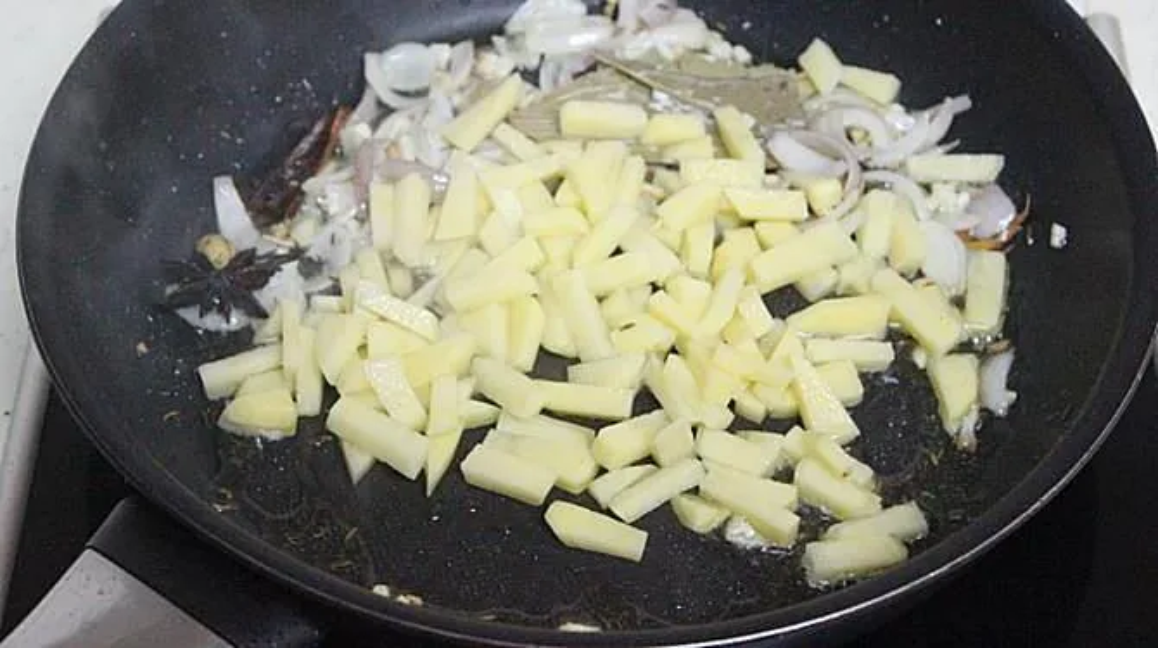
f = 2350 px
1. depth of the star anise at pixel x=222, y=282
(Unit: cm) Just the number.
49.4
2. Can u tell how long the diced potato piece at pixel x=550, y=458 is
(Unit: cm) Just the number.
2.2
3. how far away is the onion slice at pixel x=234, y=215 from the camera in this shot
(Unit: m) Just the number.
0.509
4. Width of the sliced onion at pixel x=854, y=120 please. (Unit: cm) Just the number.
1.1
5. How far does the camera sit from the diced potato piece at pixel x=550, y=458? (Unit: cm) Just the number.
46.2
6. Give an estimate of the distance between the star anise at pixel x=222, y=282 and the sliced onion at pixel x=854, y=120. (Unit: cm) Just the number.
14.4
